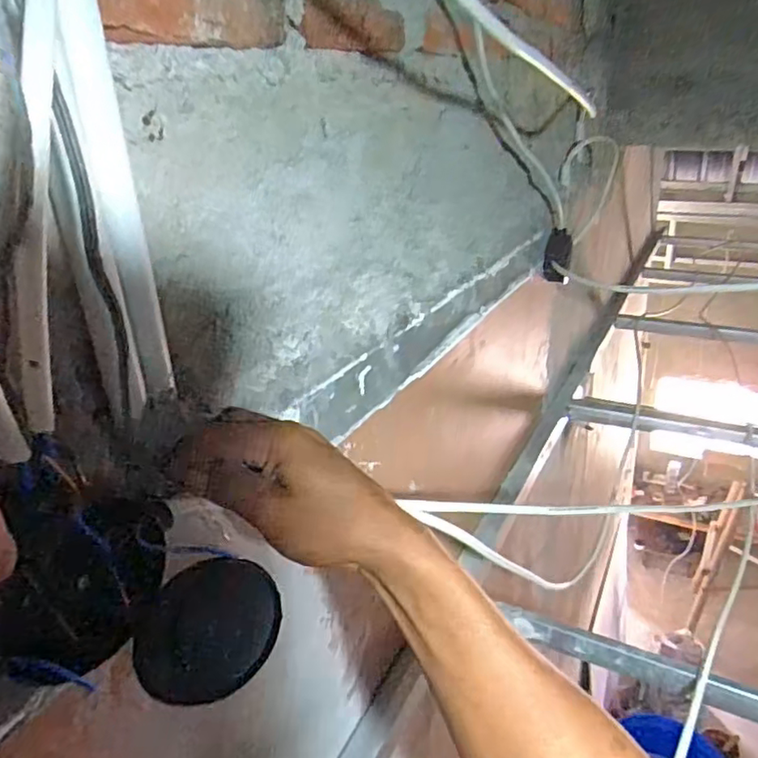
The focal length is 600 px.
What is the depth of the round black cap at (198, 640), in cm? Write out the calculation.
Edge pixels: (134, 632), (279, 632)
Actual size ≈ 8.6 cm
Apparent size = 279 - 134 = 145 px
Depth = focal length * actual size / apparent size = 600 * 8.6 / 145 = 35.6 cm
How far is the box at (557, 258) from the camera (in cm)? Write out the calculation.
Edge pixels: (561, 228), (553, 283)
Actual size ≈ 9.5 cm
Apparent size = sqrt((561 - 553)^2 + (283 - 228)^2) = 56 px
Depth = focal length * actual size / apparent size = 600 * 9.5 / 56 = 101.8 cm
